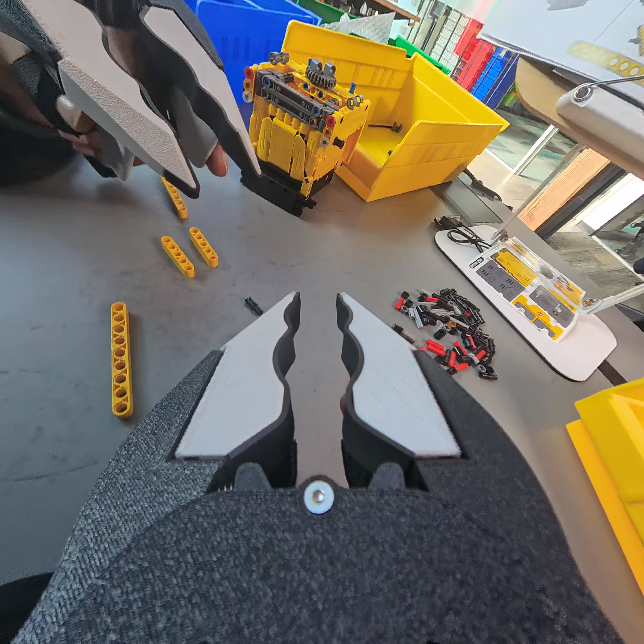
From the lens, the spot at 607,95 is about 206 mm away.
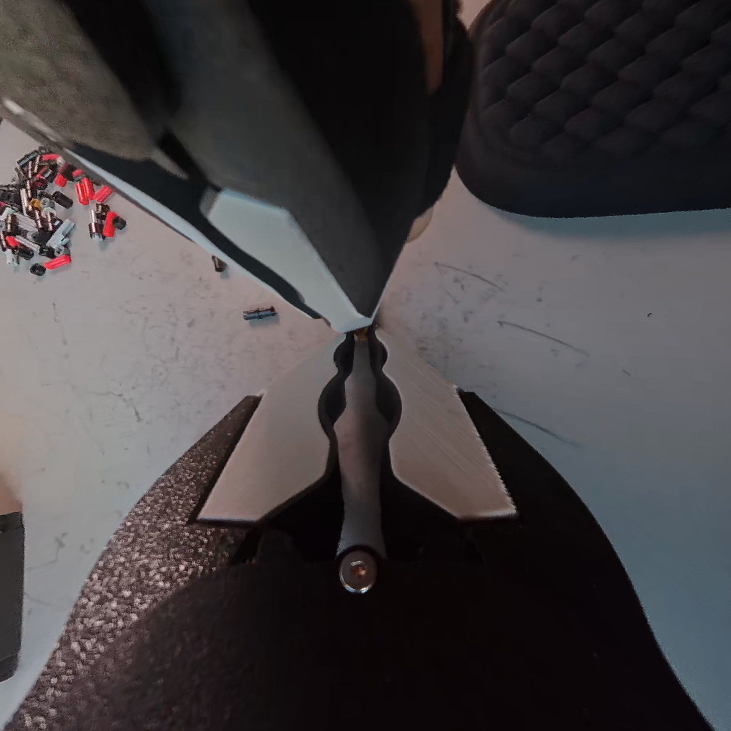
From the lens, the spot at 554,75 is about 140 mm away.
